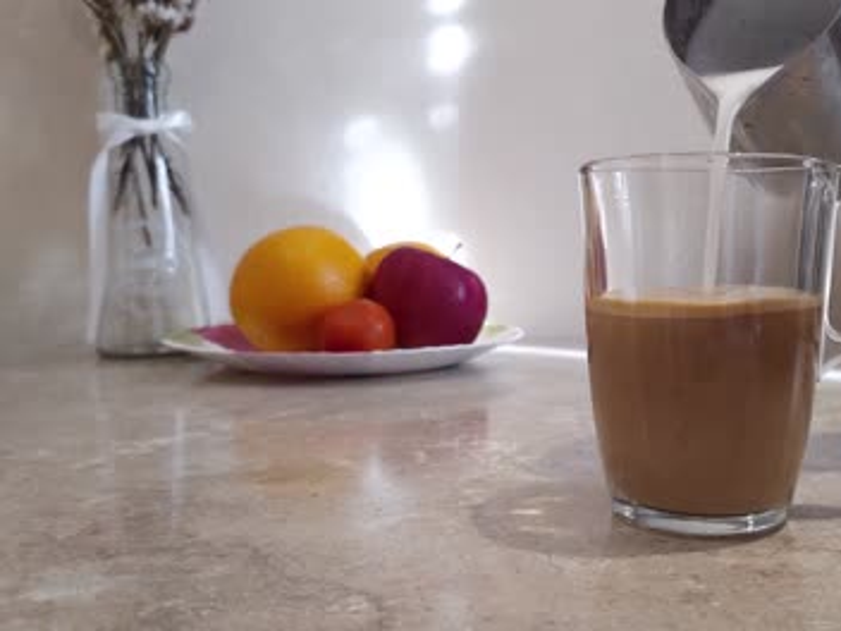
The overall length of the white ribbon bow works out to 140 mm.
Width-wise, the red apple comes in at 64 mm.
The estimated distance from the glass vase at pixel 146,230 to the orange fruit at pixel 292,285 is 176 mm.
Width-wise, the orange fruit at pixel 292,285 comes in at 74 mm.
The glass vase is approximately 64 mm in width.
